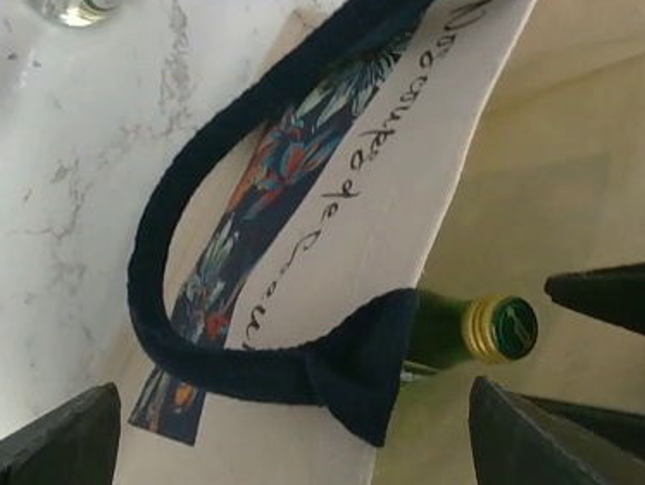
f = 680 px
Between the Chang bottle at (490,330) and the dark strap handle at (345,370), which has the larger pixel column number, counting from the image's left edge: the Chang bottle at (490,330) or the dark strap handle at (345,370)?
the Chang bottle
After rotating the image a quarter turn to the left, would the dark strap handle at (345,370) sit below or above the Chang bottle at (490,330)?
below
